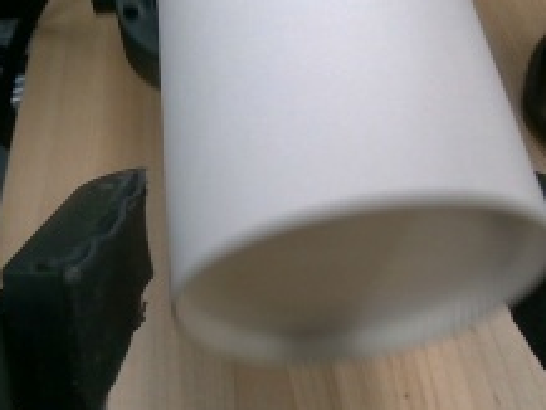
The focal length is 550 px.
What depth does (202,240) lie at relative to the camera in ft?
0.258

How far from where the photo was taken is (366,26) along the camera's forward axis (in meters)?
0.081

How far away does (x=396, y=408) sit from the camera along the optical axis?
0.196 meters

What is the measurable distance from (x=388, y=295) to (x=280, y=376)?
0.415ft

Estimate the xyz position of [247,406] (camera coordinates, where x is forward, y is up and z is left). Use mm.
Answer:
(207, -74, 9)

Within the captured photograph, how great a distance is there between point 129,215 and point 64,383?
2.5 centimetres

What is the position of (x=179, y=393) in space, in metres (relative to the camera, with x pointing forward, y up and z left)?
(0.215, -0.072, 0.036)

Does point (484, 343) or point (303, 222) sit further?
point (484, 343)

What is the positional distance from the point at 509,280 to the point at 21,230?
0.832ft

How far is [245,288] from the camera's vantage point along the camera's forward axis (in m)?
0.085

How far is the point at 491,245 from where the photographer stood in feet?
0.263

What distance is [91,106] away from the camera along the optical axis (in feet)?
1.031

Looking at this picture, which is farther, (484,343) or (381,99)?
(484,343)

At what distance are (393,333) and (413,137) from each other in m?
0.045

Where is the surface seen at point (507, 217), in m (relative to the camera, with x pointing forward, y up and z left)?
(0.080, -0.002, -0.034)

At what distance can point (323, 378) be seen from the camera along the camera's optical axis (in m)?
0.206

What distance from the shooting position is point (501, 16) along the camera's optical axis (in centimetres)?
28.7

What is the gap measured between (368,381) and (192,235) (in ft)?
0.472

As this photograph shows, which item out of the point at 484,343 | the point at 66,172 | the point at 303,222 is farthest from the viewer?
the point at 66,172

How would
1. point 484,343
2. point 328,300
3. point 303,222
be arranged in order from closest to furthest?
point 303,222, point 328,300, point 484,343

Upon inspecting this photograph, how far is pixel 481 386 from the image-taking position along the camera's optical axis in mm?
194

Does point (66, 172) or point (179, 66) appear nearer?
point (179, 66)
